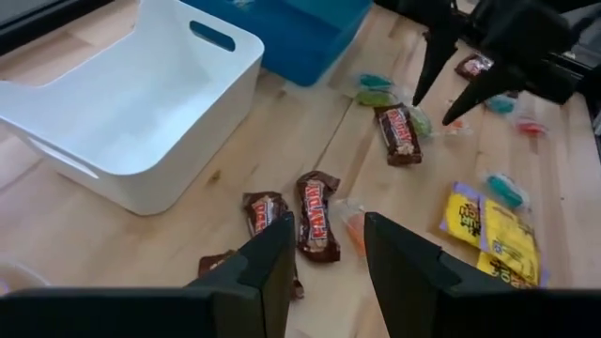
In the photo, the bright yellow candy packet located at (508, 236) is found to the right of the gripper.
Of the brown chocolate bar located at (317, 245) and the white bin located at (128, 123), the manipulator's fingertips sit nearer to the brown chocolate bar.
The approach depth from the fingertips to the bright yellow candy packet located at (508, 236) is about 17.2 cm.
